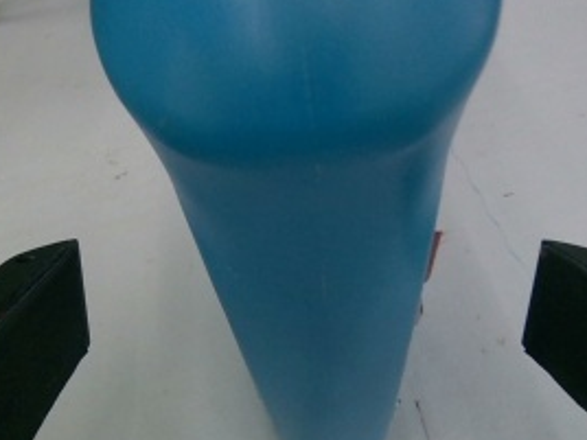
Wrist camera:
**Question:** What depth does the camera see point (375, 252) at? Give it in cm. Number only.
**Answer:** 6.9

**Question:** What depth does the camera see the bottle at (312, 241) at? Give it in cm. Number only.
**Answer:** 6.4

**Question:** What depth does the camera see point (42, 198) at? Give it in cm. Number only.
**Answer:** 25.9

